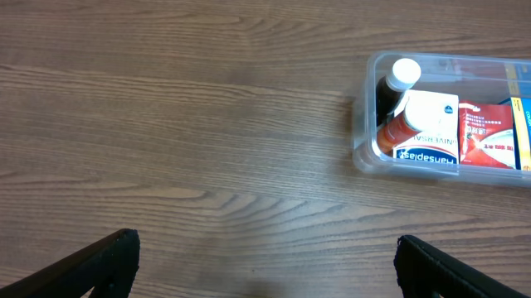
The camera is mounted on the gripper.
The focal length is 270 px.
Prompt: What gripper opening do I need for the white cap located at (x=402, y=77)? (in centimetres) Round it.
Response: It measures about 3 centimetres.

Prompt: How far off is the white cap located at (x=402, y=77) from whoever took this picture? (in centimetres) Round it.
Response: Roughly 28 centimetres.

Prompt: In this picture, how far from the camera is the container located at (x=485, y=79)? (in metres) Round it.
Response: I'd estimate 0.33 metres.

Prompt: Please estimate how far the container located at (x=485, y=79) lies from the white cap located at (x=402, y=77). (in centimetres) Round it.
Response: Roughly 14 centimetres.

